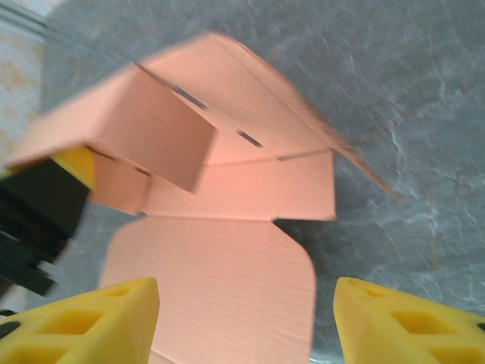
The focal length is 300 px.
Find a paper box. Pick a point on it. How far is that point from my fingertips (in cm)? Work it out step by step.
Where the fingertips would meet: pixel (246, 291), depth ≈ 9.3 cm
Paper box: pixel (236, 280), depth ≈ 18.4 cm
Forward = object depth - fingertip depth = 18.4 - 9.3 = 9.1 cm
Right of the fingertips ≈ -0.6 cm
Down from the fingertips ≈ 2.8 cm
Straight-line distance = sqrt(forward^2 + right^2 + down^2) = sqrt(9.1^2 + (-0.6)^2 + 2.8^2) = 9.5 cm
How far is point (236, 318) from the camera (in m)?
0.175
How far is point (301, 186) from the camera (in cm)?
16.6
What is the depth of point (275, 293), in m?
0.165
